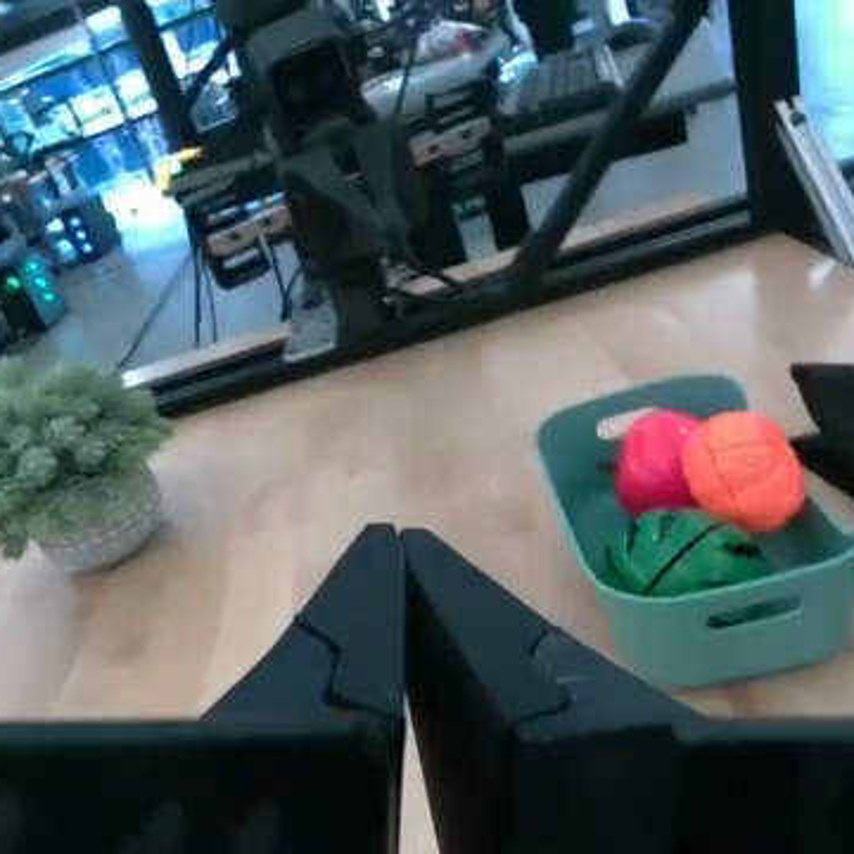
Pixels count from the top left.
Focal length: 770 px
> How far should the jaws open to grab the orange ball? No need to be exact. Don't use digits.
forty-two millimetres
